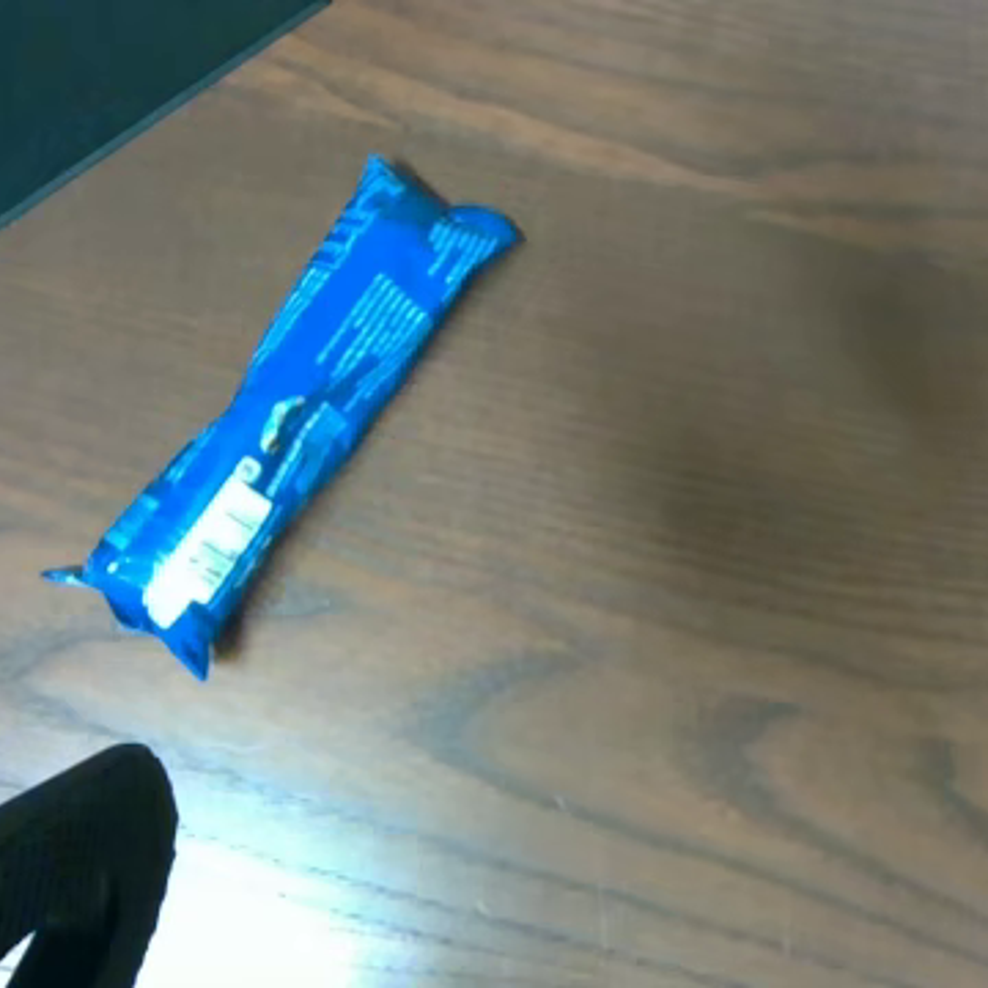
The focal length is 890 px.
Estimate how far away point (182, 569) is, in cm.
25.9
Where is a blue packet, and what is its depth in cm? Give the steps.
Location: (402, 256)
Opposite edges: (126, 623), (433, 195)
Size in pixels = √((433 - 126)² + (623 - 195)²) = 527 px
Actual size ≈ 16.8 cm
Distance from the camera = focal length × actual size / size in pixels = 890 × 16.8 / 527 = 28.4 cm
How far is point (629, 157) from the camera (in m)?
0.349
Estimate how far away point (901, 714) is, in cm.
31.1
